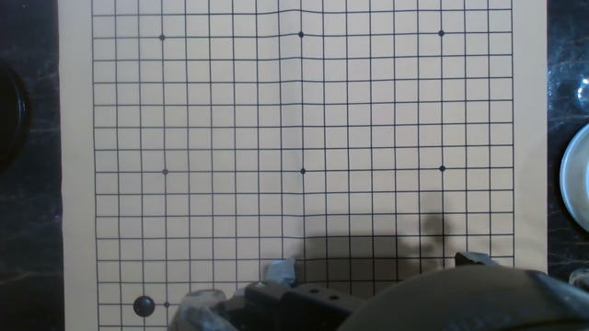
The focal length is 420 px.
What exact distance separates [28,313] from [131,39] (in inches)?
11.84

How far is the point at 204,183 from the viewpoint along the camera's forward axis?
42.4cm

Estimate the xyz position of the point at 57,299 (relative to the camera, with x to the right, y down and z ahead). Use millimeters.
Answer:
(-249, 135, 429)

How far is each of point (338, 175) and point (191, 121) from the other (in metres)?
0.158

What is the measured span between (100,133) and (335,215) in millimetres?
252

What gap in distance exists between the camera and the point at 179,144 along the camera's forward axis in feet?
1.390

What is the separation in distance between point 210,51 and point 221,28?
0.026 m

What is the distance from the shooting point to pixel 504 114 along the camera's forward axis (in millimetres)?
421

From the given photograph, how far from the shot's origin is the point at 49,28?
16.59 inches

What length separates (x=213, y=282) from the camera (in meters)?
0.427

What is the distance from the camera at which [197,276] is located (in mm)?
427

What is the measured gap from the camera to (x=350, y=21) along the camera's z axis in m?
0.419

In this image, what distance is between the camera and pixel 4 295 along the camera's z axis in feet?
1.408

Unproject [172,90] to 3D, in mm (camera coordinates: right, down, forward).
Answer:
(-129, -79, 422)

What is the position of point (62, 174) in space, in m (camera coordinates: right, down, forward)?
(-0.242, 0.006, 0.425)

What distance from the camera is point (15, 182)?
426mm

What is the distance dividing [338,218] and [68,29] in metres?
0.332

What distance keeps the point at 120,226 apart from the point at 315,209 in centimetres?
20.0
